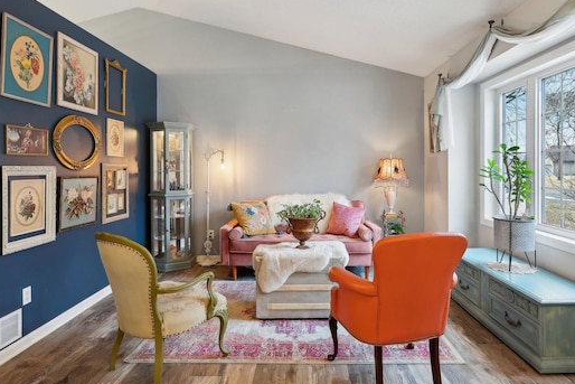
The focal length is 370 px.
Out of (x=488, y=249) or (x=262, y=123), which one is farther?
(x=262, y=123)

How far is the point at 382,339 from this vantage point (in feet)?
6.69

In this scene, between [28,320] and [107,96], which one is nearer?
[28,320]

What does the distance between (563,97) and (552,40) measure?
0.52 metres

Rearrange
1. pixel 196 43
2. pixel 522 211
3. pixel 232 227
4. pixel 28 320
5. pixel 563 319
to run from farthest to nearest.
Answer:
pixel 196 43 > pixel 232 227 > pixel 522 211 > pixel 28 320 > pixel 563 319

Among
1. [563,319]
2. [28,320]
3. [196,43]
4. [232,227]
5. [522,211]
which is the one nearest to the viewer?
[563,319]

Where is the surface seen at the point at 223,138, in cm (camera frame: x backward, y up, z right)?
(-561, 80, -95)

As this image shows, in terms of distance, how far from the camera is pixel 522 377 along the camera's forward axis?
7.36 feet

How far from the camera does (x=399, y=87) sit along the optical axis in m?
5.47

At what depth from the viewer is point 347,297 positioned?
227 centimetres

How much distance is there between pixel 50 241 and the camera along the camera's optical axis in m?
3.23

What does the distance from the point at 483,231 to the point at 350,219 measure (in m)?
1.60

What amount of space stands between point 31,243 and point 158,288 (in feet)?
4.64

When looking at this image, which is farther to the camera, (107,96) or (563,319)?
(107,96)

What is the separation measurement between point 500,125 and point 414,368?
9.66ft

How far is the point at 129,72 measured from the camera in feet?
15.6

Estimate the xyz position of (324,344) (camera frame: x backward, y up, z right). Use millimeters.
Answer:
(-2811, -1170, 291)

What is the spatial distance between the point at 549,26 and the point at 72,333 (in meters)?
4.27

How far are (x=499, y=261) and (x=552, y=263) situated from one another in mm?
406

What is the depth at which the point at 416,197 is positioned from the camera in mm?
5465

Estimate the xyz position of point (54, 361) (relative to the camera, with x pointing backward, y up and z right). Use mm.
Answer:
(-2683, -1191, -1634)

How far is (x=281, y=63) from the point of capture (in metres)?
5.57

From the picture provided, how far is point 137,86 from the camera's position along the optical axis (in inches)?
196
